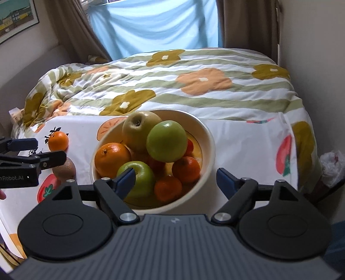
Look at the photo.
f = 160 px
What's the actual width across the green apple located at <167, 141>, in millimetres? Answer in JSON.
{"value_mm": 53}

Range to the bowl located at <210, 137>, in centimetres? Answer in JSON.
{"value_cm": 23.3}

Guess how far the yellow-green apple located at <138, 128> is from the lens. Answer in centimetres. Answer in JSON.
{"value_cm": 23.5}

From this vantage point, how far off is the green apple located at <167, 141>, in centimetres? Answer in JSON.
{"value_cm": 19.2}

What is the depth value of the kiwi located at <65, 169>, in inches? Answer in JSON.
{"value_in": 9.5}

